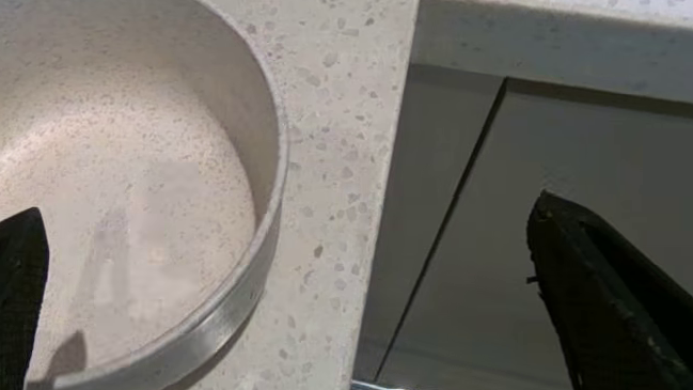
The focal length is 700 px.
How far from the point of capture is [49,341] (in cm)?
20.6

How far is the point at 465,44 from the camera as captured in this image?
0.997ft

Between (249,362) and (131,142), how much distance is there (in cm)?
9.1

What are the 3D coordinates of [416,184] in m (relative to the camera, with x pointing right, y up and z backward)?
(0.038, 0.006, -0.411)

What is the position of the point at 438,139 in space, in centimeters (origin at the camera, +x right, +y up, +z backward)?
(4.5, 2.8, -37.1)

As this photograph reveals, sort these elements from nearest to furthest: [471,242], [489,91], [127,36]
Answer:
[127,36], [489,91], [471,242]

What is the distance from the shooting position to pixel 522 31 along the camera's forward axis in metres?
0.292

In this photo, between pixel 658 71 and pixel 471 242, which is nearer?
pixel 658 71

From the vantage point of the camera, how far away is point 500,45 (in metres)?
0.301

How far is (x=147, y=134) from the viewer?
0.801 ft

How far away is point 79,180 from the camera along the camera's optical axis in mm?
234

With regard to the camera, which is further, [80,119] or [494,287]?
[494,287]

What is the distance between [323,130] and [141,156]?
65mm

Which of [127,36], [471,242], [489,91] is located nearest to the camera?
[127,36]

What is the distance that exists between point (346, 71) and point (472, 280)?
298 millimetres

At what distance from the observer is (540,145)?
1.222 ft

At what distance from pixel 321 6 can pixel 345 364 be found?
144 mm

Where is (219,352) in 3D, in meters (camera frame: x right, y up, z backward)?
(-0.040, -0.049, -0.211)

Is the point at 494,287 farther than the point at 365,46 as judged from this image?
Yes

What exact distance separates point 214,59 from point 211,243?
5.9 centimetres

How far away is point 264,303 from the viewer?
0.220 meters

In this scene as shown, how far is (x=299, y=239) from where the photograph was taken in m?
0.232

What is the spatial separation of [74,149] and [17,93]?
27 millimetres
